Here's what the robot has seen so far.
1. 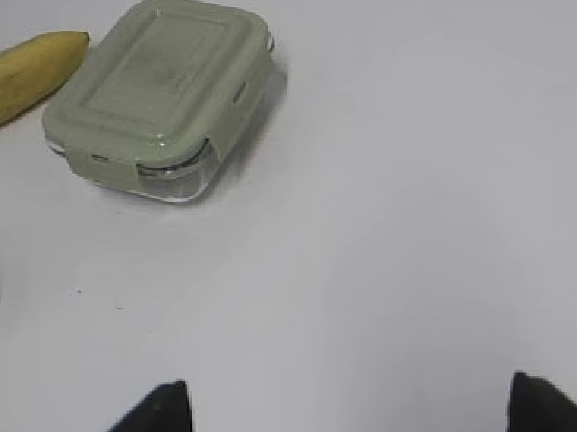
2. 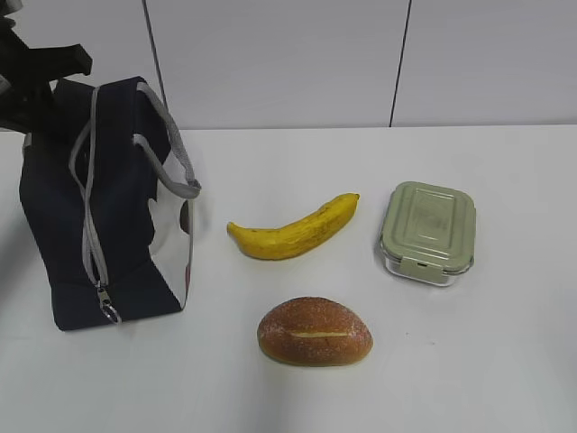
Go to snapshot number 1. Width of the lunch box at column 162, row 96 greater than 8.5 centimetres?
yes
